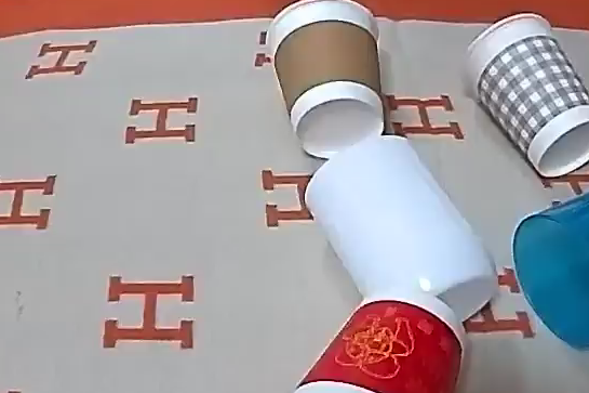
Query: Does the white cup at 378,206 span more than 93 millimetres in width? Reply YES or NO.
Result: NO
Query: To be placed on the white cup at 378,206, does the brown paper cup at 324,39 have to go down or up in the frame?
Result: down
